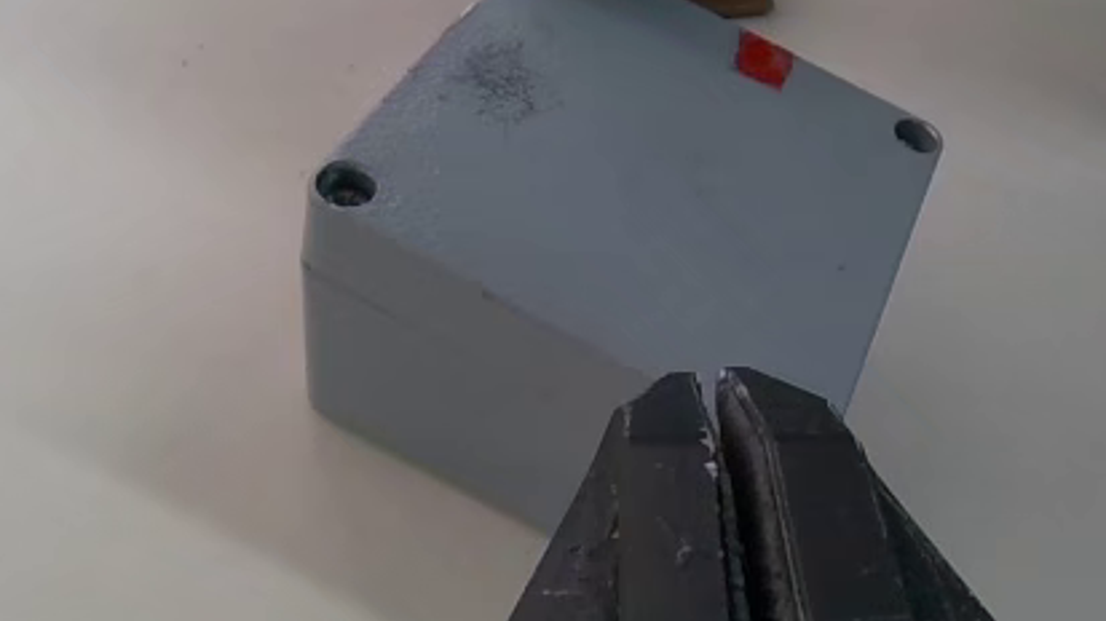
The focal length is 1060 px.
From this vantage point, how far off is the grey box @ (x=577, y=210) (centimeters)? That's 14.6 cm.
Before the grasp: does the grey box @ (x=577, y=210) fit within a 11 cm grip aperture? (Y/N) Y
